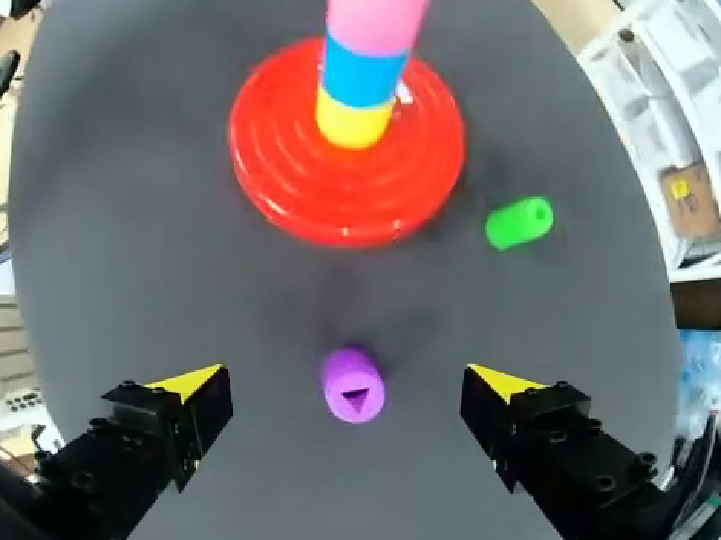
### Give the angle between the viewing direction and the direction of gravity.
8°

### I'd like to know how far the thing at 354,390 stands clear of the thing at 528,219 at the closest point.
12.3 centimeters

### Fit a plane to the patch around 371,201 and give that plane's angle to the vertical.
87°

